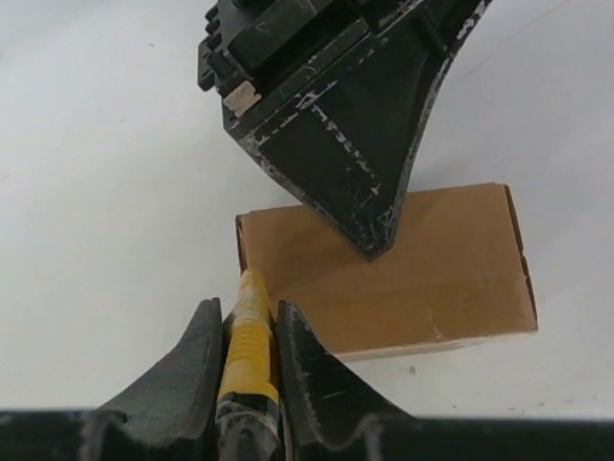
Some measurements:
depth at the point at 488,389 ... 308 millimetres
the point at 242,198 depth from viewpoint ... 332 millimetres
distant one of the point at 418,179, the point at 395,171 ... The point at 418,179
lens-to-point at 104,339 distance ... 303 millimetres
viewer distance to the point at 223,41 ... 155 millimetres
